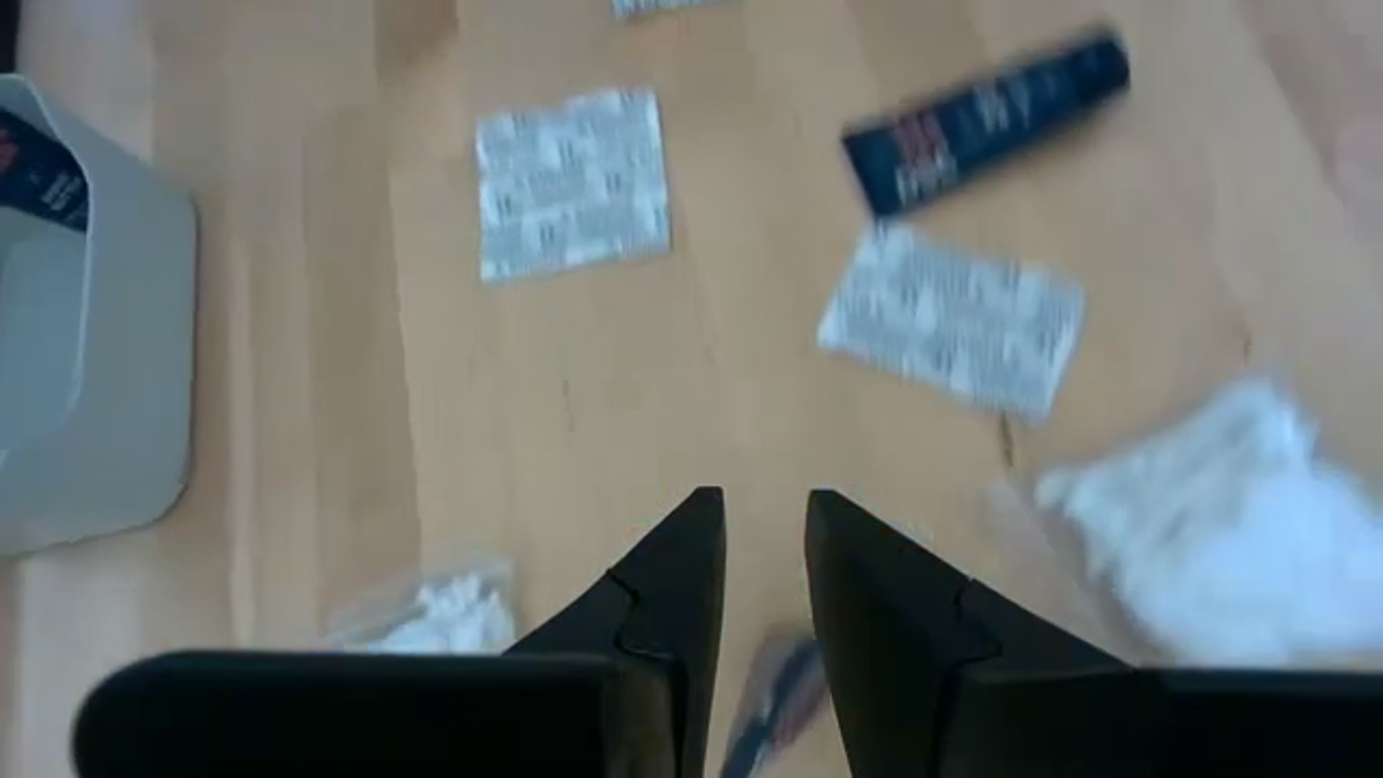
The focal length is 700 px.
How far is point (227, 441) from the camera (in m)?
0.326
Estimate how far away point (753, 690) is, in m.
0.253
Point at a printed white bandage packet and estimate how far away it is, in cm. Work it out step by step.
Location: (958, 320)
Edges: (845, 275), (1068, 357)
Size in the image = sqrt((1068 - 845)^2 + (357 - 275)^2) = 238 px
Physical size ≈ 8.9 cm
Depth = focal length * physical size / size in the image = 700 * 8.9 / 238 = 26.2 cm
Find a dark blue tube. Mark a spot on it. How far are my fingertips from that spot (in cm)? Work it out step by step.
Where the fingertips would meet: pixel (762, 518), depth ≈ 11.0 cm
Dark blue tube: pixel (919, 152), depth ≈ 27.9 cm
Forward = object depth - fingertip depth = 27.9 - 11.0 = 16.9 cm
Right of the fingertips ≈ 7.9 cm
Down from the fingertips ≈ -11.7 cm
Distance = sqrt(forward^2 + right^2 + down^2) = sqrt(16.9^2 + 7.9^2 + (-11.7)^2) = 22.0 cm
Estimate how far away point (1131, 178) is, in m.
0.271
